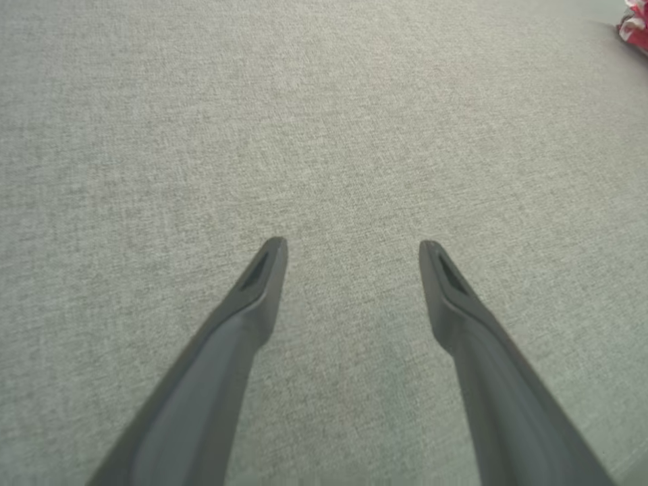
Q1. Farther one, the spot at column 100, row 231 or the spot at column 262, row 66? Answer in a sentence.
A1. Between the spot at column 100, row 231 and the spot at column 262, row 66, the more distant from the lens is the spot at column 262, row 66.

Q2. Which one is less deep in the scene, the spot at column 644, row 89 or the spot at column 146, row 328? Answer in a sentence.
A2. Between the spot at column 644, row 89 and the spot at column 146, row 328, the one that comes first in depth is the spot at column 146, row 328.

Q3. Now determine: the spot at column 312, row 313 or the spot at column 335, row 152, which is farther from the camera? Answer in a sentence.
A3. Comparing the spot at column 335, row 152 and the spot at column 312, row 313, the more distant object is the spot at column 335, row 152.

Q4. In this picture, how far from the camera is the spot at column 364, row 333 in m? Answer in a sentence.
A4. The camera is separated from the spot at column 364, row 333 by 0.125 m.

Q5. What's the as-the-crow-flies distance from the spot at column 146, row 328 to the spot at column 312, row 313 in m? Answer in a sentence.
A5. The vector from the spot at column 146, row 328 to the spot at column 312, row 313 has a length of 0.056 m.

Q6. How far is the spot at column 335, row 152 from the spot at column 100, row 231 in m? Answer in a sentence.
A6. Between the spot at column 335, row 152 and the spot at column 100, row 231, the distance is 0.102 m.

